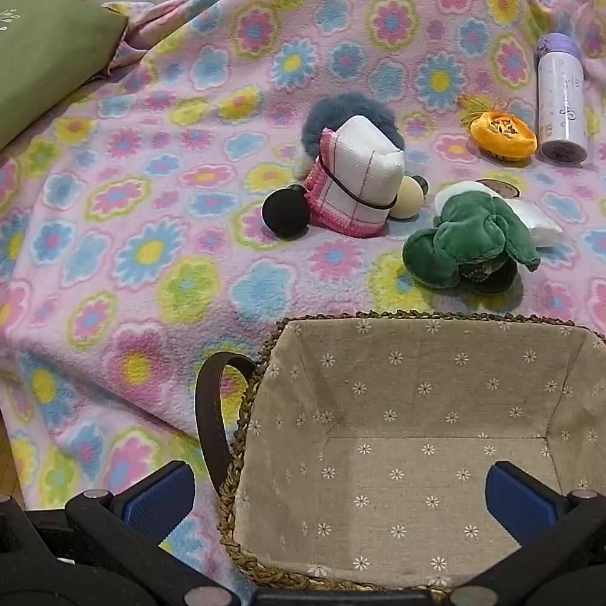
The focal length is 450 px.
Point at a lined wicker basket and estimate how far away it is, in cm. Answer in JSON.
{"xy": [605, 345], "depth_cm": 27.7}
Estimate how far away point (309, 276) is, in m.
0.319
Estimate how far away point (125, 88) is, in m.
0.503
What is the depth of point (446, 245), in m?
0.277
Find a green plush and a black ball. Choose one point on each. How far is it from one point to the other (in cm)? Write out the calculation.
Green plush: at (466, 241), depth ≈ 27.1 cm
Black ball: at (286, 210), depth ≈ 34.0 cm
Difference in the image plane ≈ 13.0 cm
Depth difference = 34.0 − 27.1 = 6.9 cm
Straight-line distance = √(difference in the image plane² + depth difference²) = √(13.0² + 6.9²) = 14.7 cm
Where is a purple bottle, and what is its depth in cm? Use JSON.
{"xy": [560, 109], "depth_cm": 44.2}
